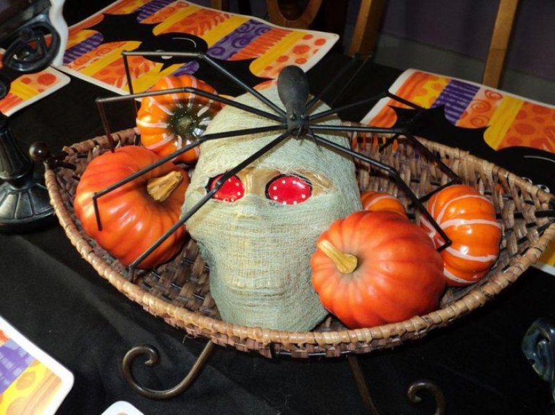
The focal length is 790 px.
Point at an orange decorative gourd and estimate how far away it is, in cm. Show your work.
Location: (376, 269)
Endpoints: (311, 260), (444, 280)
Span in the image = sqrt((444 - 311)^2 + (280 - 260)^2) = 134 px
Physical span ≈ 10.5 cm
Distance from the camera = focal length * physical span / span in the image = 790 * 10.5 / 134 = 61.9 cm
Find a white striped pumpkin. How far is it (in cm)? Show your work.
Location: (464, 233)
Endpoints: (454, 185), (474, 282)
Span in the image = sqrt((474 - 454)^2 + (282 - 185)^2) = 99 px
Physical span ≈ 8.5 cm
Distance from the camera = focal length * physical span / span in the image = 790 * 8.5 / 99 = 67.8 cm
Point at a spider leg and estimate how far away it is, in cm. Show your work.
Location: (173, 156)
Endpoints: (92, 200), (284, 124)
Span in the image = sqrt((284 - 92)^2 + (200 - 124)^2) = 206 px
Physical span ≈ 15.4 cm
Distance from the camera = focal length * physical span / span in the image = 790 * 15.4 / 206 = 59.1 cm
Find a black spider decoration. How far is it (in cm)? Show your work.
Location: (286, 126)
Endpoints: (106, 134), (436, 156)
Span in the image = sqrt((436 - 106)^2 + (156 - 134)^2) = 331 px
Physical span ≈ 25.7 cm
Distance from the camera = focal length * physical span / span in the image = 790 * 25.7 / 331 = 61.3 cm
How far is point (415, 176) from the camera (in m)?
0.780
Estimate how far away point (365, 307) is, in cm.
61.1
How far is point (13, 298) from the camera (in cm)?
76.7
